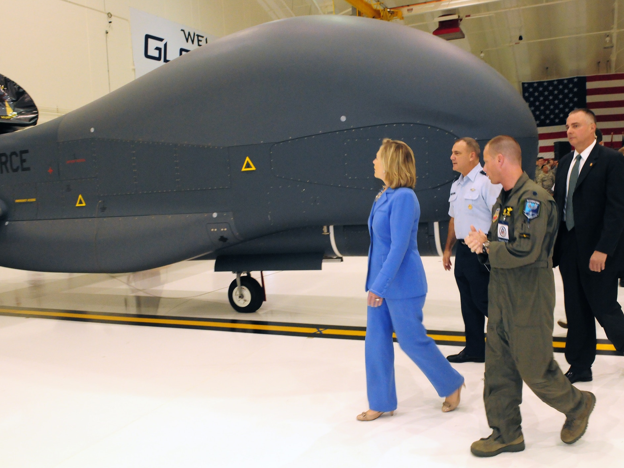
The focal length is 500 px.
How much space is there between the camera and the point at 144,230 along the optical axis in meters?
5.18

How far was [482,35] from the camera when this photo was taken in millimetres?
19294

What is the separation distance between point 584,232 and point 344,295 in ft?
11.3

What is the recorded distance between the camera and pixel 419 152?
4.22 meters

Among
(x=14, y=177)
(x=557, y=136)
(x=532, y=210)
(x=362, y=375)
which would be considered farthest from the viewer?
(x=557, y=136)

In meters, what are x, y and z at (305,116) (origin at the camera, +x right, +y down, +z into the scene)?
(-0.06, -1.05, 4.46)

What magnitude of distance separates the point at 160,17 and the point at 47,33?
3.23 m

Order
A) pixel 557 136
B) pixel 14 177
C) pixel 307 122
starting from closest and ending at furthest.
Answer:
pixel 307 122 < pixel 14 177 < pixel 557 136

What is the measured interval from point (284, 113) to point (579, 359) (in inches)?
120

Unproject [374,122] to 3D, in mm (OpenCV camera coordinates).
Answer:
(531, -947, 4268)

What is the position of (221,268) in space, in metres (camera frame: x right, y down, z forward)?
(-0.95, 0.36, 5.26)

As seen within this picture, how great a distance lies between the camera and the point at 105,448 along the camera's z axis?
286 centimetres

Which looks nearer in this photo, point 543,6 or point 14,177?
point 14,177

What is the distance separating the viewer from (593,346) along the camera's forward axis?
338 cm

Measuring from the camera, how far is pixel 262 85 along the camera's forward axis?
181 inches

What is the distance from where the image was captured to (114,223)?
536 centimetres

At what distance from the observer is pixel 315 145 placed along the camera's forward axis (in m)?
4.46

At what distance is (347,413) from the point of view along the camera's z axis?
3.11 meters

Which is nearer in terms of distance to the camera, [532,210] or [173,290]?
[532,210]

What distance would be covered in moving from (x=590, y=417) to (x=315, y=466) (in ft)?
5.42

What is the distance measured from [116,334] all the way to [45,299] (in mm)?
2734

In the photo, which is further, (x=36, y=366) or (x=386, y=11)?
(x=386, y=11)

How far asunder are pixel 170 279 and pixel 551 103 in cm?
1899
